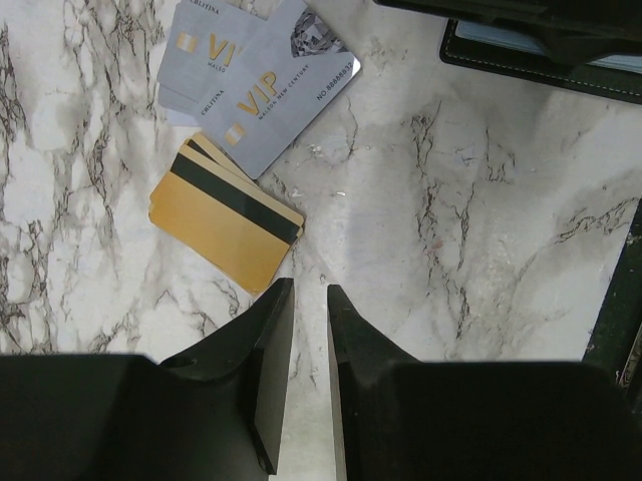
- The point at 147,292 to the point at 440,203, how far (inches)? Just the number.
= 7.6
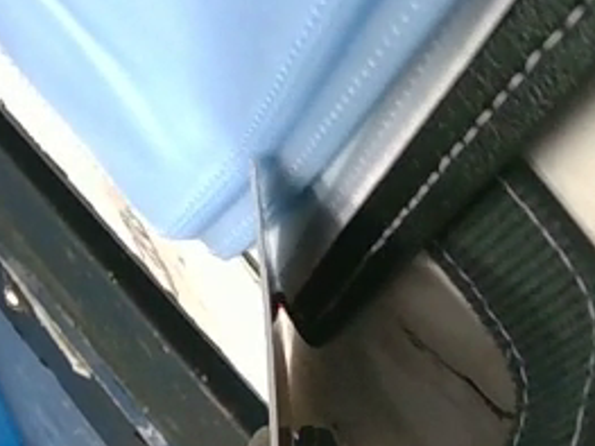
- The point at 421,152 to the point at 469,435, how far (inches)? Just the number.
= 1.9
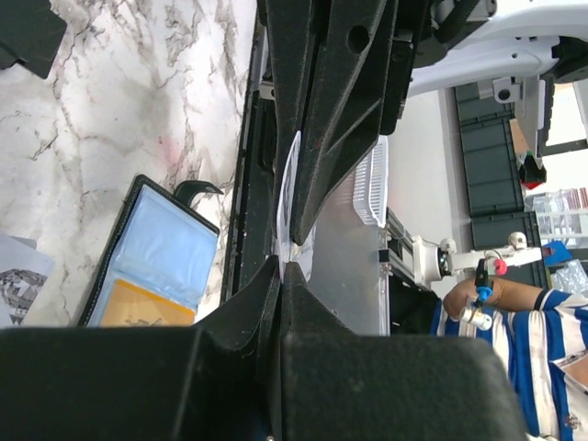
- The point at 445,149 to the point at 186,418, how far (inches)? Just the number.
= 105.6
